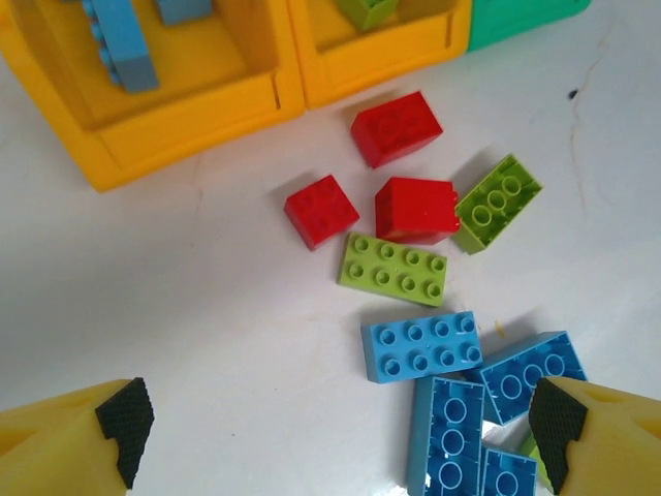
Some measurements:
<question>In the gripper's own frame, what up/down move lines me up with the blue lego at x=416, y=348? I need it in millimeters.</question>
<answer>Down by 75 millimeters</answer>
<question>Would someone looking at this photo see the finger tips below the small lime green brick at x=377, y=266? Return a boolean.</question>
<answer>True</answer>
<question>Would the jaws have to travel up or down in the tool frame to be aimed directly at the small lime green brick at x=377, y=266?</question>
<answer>Down</answer>
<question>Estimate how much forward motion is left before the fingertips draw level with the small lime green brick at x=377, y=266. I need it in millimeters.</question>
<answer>~143 millimeters</answer>
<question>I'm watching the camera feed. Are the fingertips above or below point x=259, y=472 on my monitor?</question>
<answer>Above</answer>
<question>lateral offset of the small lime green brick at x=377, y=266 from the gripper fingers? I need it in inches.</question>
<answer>Right by 1.0 inches</answer>
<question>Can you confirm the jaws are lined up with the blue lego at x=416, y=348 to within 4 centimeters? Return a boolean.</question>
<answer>False</answer>
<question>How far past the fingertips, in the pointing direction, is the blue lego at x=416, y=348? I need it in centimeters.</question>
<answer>~10.8 centimeters</answer>
